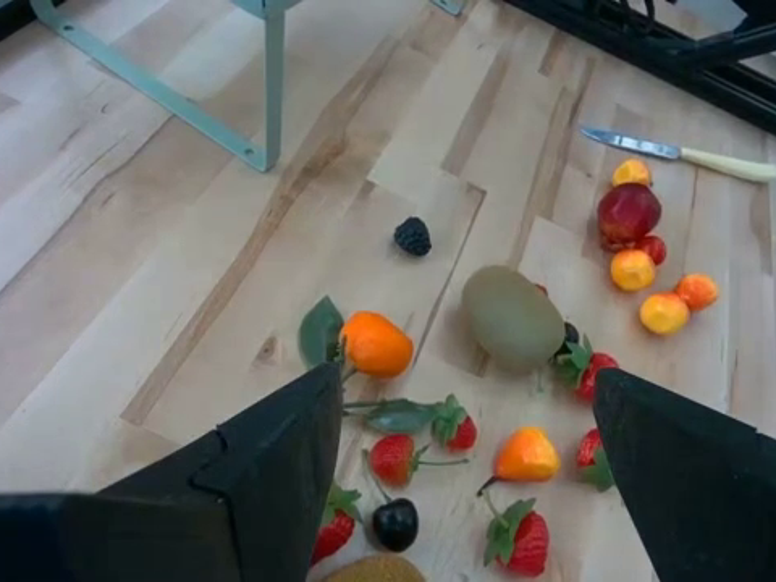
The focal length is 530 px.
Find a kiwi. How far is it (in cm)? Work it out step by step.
Location: (513, 317)
Opposite edges: (470, 278), (548, 357)
Size in pixels = sqrt((548 - 470)**2 + (357 - 278)**2) = 111 px
Real size ~ 7.0 cm
Distance from the camera = focal length * real size / size in pixels = 530 * 7.0 / 111 = 33.4 cm
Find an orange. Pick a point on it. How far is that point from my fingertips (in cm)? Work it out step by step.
Where the fingertips would meet: pixel (471, 387), depth ~ 11.0 cm
Orange: pixel (377, 353), depth ~ 28.6 cm
Ahead = object depth - fingertip depth = 28.6 - 11.0 = 17.6 cm
Right of the fingertips ~ -3.5 cm
Down from the fingertips ~ 1.2 cm
Total distance = sqrt(ahead**2 + right**2 + down**2) = sqrt(17.6**2 + (-3.5)**2 + 1.2**2) = 18.0 cm
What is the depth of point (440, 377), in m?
0.328
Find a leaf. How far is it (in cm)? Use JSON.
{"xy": [324, 320], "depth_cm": 32.1}
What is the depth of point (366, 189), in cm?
38.7
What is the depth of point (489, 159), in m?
0.438
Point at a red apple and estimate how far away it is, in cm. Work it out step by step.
Location: (629, 207)
Opposite edges: (598, 227), (656, 199)
Size in pixels = sqrt((656 - 598)**2 + (227 - 199)**2) = 64 px
Real size ~ 4.8 cm
Distance from the camera = focal length * real size / size in pixels = 530 * 4.8 / 64 = 39.8 cm
